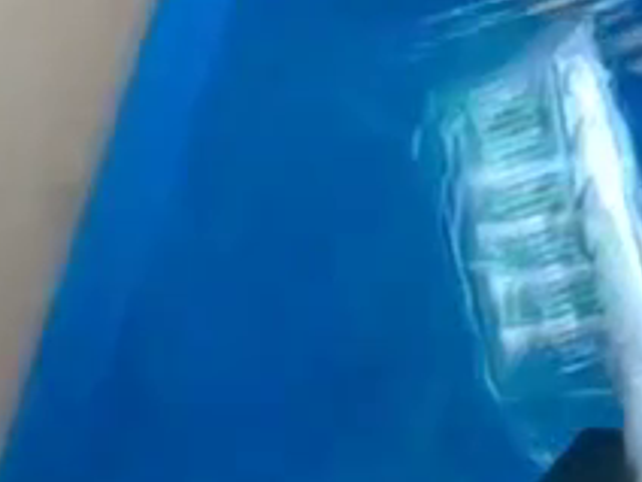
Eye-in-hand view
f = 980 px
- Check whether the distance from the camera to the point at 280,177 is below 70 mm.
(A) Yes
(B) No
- B
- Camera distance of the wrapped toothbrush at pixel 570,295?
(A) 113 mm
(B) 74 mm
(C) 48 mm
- A
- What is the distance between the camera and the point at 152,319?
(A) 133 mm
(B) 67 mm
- A
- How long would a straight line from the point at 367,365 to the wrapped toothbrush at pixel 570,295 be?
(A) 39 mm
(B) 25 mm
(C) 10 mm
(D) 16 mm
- A
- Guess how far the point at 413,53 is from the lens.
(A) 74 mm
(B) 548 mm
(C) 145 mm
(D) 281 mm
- C
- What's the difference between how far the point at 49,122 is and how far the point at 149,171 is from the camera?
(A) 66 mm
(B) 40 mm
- B
